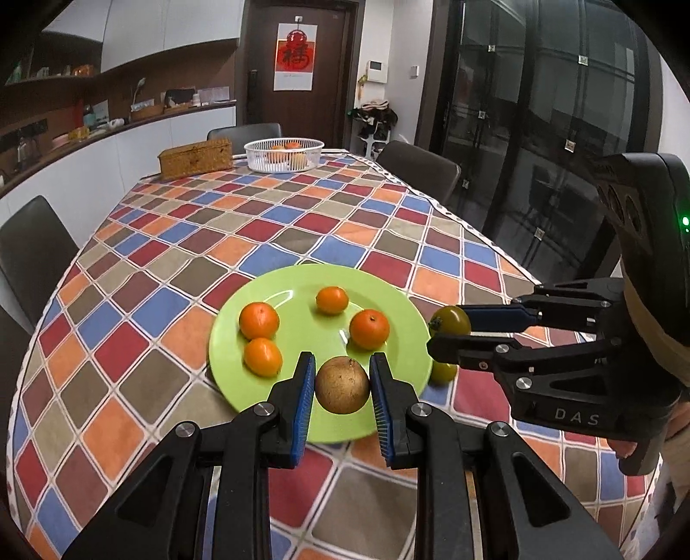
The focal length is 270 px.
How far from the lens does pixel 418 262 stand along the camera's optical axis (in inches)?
15.78

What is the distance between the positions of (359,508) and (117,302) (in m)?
0.382

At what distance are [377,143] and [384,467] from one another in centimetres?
222.6

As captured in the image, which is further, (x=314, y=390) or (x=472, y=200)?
(x=472, y=200)

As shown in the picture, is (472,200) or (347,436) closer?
(347,436)

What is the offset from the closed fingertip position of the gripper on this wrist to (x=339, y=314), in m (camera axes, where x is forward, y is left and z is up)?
(0.163, 0.003, 0.010)

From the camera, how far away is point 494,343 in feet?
0.374

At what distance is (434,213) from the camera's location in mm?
571

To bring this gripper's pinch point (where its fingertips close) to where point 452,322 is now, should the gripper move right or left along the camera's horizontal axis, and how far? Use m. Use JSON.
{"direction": "right", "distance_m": 0.064}

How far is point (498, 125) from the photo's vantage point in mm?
1112

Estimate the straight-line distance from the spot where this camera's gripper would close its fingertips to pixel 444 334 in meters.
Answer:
0.059

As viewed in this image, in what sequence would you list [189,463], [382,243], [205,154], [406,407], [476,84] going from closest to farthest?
[189,463]
[406,407]
[382,243]
[205,154]
[476,84]

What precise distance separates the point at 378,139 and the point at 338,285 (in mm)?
2021

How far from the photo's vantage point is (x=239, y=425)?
0.070 meters

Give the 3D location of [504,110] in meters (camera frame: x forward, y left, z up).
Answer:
(1.026, -0.920, 1.032)

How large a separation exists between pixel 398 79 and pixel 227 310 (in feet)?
7.518

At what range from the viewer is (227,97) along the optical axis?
1.416 metres

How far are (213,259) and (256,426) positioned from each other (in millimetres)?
346

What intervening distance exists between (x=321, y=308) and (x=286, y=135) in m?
2.277

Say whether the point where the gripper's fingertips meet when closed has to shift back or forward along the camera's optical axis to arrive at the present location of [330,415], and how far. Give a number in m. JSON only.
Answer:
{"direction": "forward", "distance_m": 0.063}

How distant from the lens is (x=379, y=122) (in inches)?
68.75

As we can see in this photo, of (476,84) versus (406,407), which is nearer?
(406,407)

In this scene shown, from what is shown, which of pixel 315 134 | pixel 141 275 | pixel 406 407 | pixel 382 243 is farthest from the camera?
pixel 315 134

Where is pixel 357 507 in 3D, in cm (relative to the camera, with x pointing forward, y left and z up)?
(14.9, -1.1, -16.0)

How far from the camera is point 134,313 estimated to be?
26.5cm

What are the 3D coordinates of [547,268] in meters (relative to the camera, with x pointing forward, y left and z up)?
(1.057, -1.052, 0.126)

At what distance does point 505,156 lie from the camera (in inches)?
43.75
